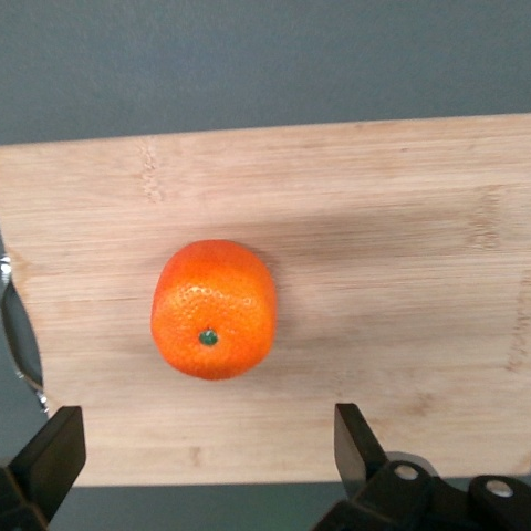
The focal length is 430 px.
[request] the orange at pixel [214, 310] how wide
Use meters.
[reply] 0.062 meters
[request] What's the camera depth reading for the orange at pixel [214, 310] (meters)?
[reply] 0.200 meters
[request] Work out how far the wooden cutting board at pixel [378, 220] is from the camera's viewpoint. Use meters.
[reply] 0.238 meters
